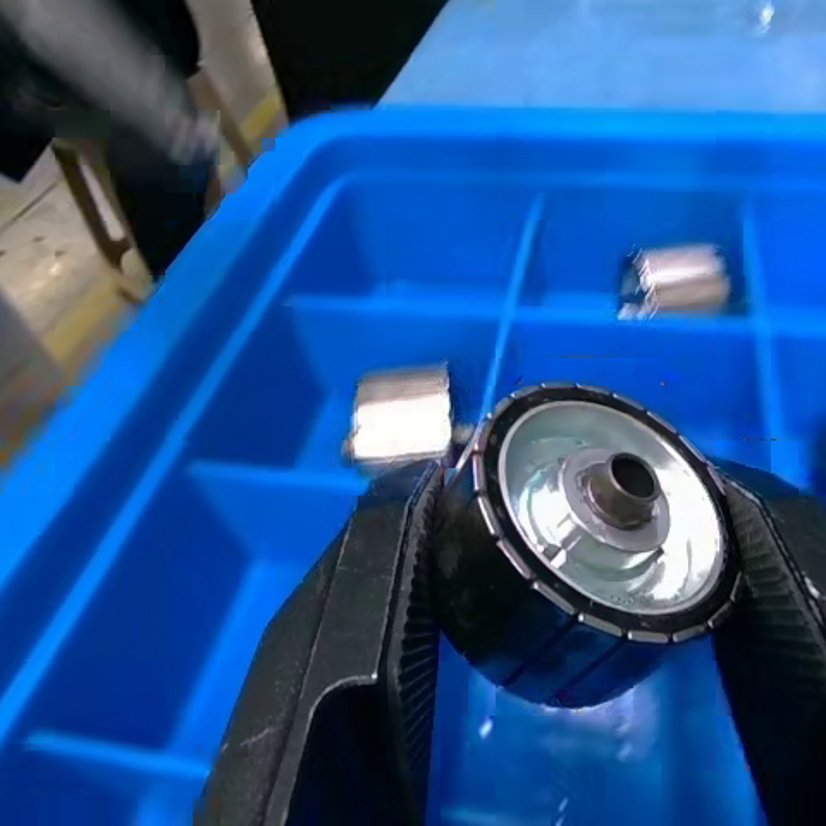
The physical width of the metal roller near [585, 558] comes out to 4.0 cm.
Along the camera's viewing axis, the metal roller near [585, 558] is 7.4 cm out.
